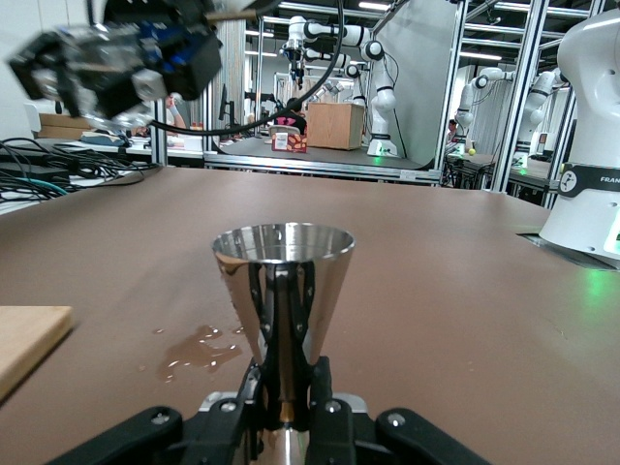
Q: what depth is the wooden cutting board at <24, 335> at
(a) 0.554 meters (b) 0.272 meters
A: (b) 0.272 meters
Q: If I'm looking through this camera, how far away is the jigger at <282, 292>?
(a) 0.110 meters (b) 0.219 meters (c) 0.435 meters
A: (a) 0.110 meters
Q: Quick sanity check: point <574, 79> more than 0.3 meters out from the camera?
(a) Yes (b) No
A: (a) Yes
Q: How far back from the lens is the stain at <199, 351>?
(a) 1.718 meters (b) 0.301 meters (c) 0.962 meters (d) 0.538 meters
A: (b) 0.301 meters
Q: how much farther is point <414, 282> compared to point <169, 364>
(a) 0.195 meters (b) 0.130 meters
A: (a) 0.195 meters
